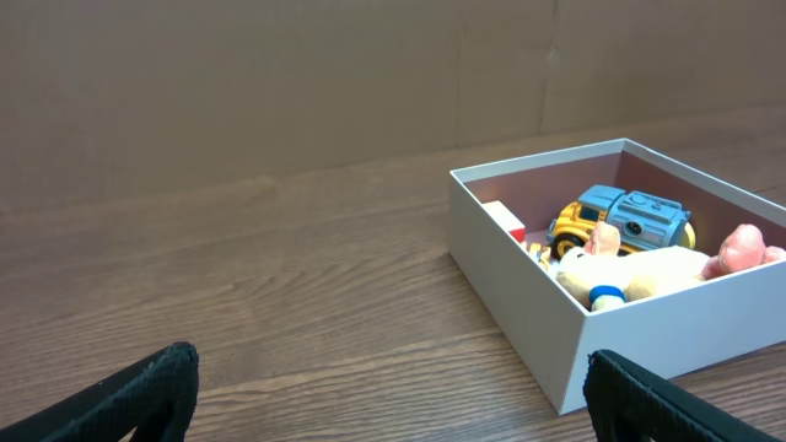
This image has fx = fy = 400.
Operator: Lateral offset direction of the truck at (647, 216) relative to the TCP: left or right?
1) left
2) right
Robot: 2
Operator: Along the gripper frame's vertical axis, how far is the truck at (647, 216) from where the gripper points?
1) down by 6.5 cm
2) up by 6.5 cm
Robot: 1
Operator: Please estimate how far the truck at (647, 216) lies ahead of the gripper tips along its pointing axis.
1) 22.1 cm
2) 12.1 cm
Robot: 1
